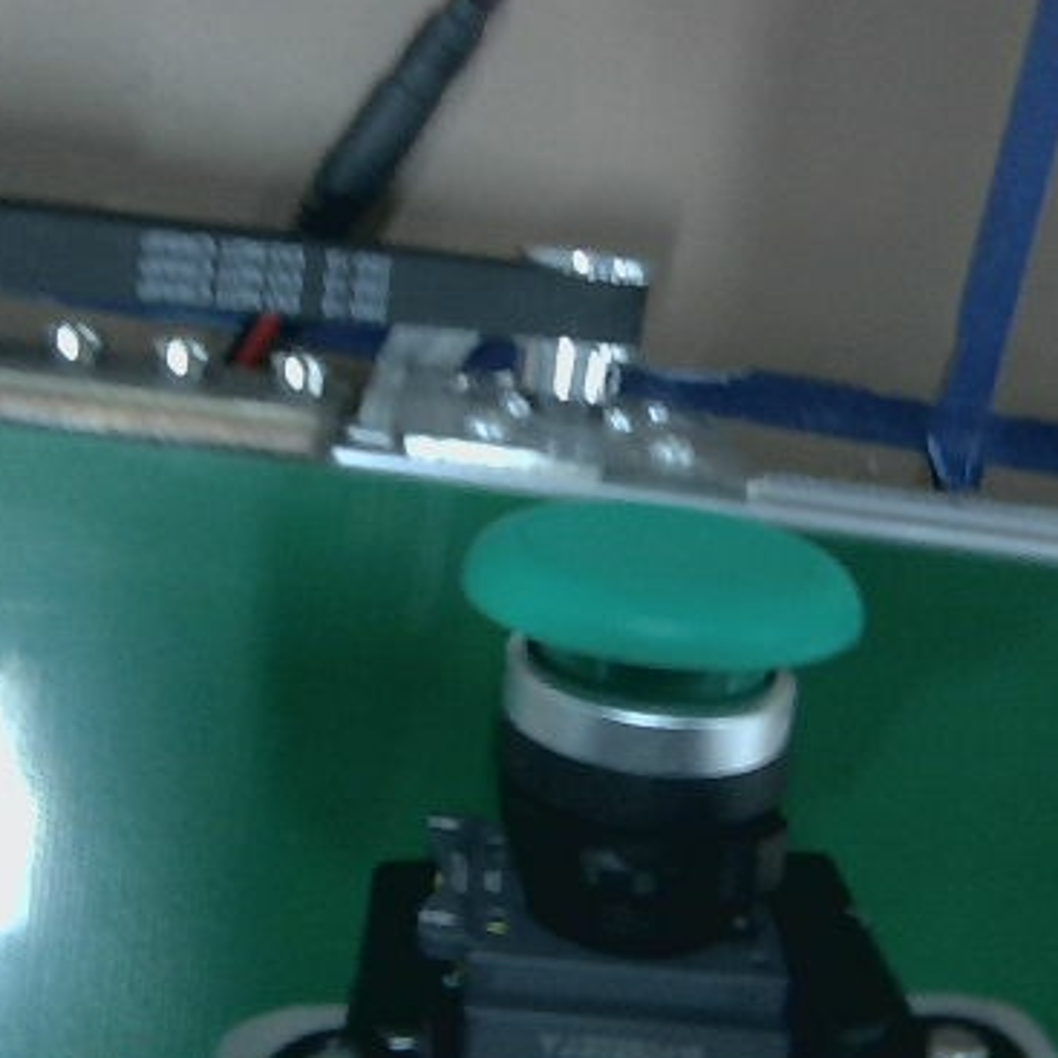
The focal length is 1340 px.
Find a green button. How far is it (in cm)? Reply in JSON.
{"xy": [606, 580], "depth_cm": 13.8}
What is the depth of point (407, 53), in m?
0.221
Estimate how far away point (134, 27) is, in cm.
22.2
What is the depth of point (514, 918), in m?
0.140
